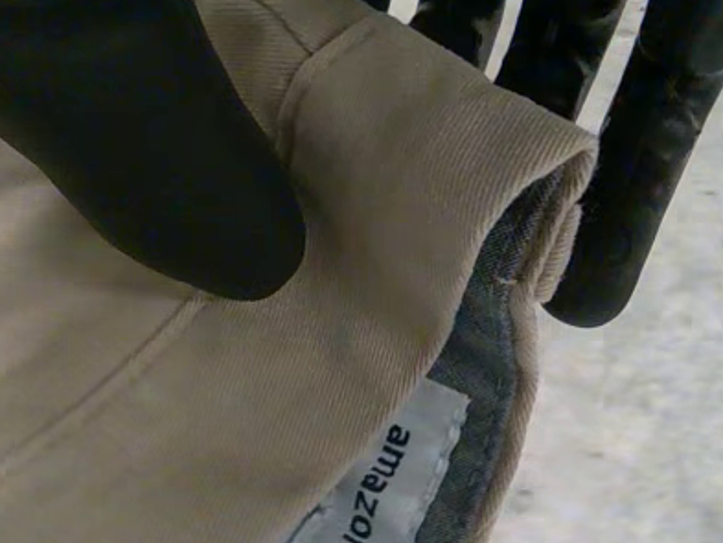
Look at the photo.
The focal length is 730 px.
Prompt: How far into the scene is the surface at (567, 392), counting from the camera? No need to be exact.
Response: 56 centimetres

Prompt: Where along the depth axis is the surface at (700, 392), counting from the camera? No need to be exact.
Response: 52 centimetres

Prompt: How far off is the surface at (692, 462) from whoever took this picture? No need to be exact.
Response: 52 centimetres

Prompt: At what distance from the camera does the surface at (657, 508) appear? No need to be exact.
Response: 53 centimetres

